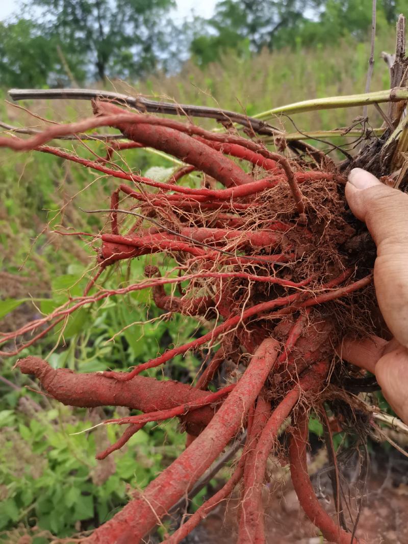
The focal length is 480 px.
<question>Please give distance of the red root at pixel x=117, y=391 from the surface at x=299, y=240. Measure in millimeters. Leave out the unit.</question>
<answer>113</answer>
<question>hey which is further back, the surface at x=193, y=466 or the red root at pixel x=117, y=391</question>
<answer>red root at pixel x=117, y=391</answer>
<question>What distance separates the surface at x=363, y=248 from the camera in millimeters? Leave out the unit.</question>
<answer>230</answer>
